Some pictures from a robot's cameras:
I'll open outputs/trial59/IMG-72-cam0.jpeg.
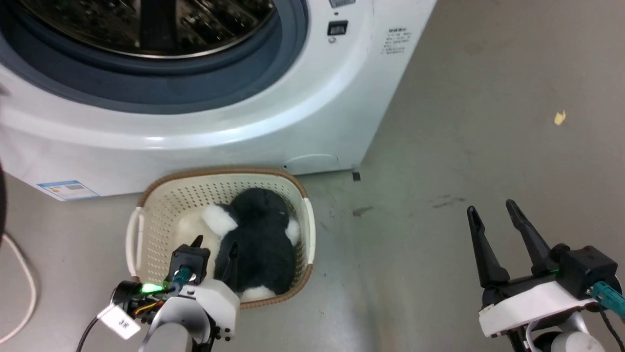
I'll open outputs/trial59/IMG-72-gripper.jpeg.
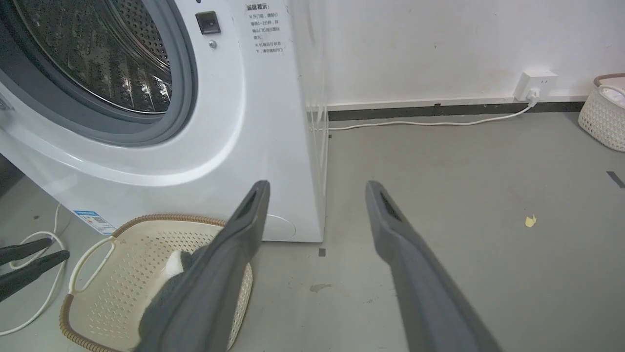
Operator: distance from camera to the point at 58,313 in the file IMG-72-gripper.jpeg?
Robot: about 55.0 cm
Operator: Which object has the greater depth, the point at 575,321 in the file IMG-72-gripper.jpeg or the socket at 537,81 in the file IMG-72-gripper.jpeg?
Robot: the socket at 537,81 in the file IMG-72-gripper.jpeg
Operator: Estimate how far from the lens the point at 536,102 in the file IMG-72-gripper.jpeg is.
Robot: about 79.5 cm
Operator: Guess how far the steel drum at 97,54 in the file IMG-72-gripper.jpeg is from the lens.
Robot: about 47.1 cm
